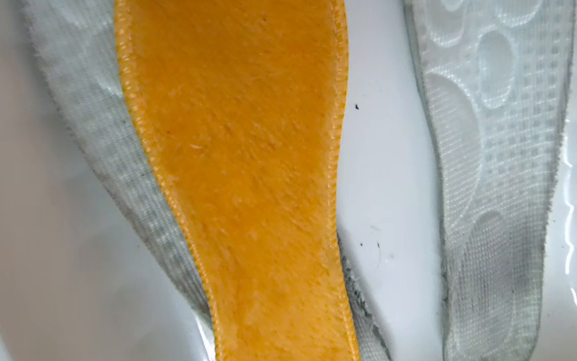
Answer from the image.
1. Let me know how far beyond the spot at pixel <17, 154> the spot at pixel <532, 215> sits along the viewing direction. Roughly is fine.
0.07 m
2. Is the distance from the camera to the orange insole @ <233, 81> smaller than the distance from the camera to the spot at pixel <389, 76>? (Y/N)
Y
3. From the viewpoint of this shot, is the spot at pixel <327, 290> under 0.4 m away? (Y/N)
Y
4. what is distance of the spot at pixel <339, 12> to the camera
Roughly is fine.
0.16 m
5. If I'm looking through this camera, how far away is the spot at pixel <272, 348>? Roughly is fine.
0.19 m
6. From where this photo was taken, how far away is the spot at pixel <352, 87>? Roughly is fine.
0.18 m
